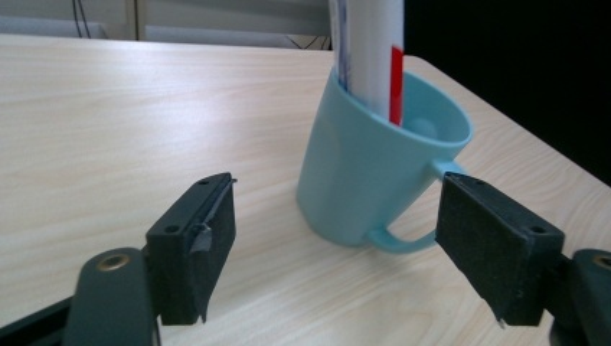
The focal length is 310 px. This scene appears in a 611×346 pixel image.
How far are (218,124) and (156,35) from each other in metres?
1.519

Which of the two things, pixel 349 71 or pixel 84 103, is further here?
pixel 84 103

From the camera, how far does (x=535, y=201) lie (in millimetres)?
348

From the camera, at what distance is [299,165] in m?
0.264

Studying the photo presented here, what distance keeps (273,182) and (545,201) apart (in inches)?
12.64

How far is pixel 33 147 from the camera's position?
0.643 ft

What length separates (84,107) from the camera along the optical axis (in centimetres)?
23.5

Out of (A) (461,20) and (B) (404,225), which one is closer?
(B) (404,225)

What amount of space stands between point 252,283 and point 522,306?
0.137m

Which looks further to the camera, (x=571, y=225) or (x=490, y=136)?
(x=490, y=136)

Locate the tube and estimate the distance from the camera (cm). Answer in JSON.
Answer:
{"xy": [369, 55], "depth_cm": 13.8}

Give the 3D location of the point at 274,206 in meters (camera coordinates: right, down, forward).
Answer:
(-0.022, 0.024, 0.223)

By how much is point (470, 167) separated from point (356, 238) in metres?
0.218

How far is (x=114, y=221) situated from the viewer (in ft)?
0.581

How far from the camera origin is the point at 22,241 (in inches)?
6.12

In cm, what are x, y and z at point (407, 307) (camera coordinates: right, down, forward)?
(6.4, 8.5, 19.6)

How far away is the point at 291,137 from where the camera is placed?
29.0 centimetres

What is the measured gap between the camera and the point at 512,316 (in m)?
0.070
